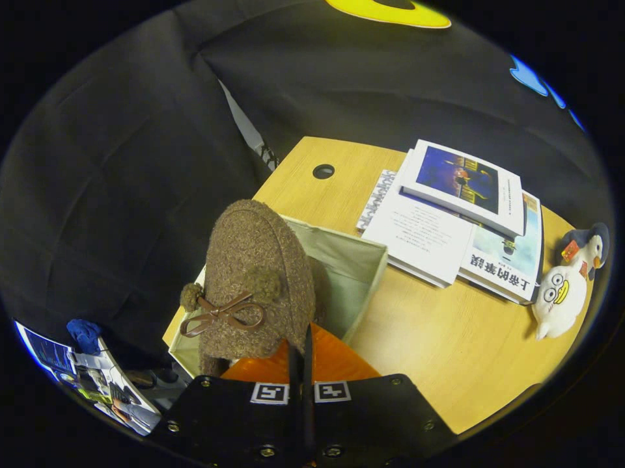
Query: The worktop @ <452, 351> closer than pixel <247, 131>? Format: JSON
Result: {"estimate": true}
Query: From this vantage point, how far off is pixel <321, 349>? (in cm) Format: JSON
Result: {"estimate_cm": 10}
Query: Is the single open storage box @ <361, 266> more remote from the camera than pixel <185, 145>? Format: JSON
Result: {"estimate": false}
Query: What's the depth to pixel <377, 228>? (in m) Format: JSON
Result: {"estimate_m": 0.33}
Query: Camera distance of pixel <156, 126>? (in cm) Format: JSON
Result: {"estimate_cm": 49}
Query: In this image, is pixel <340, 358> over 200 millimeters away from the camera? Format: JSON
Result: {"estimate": false}
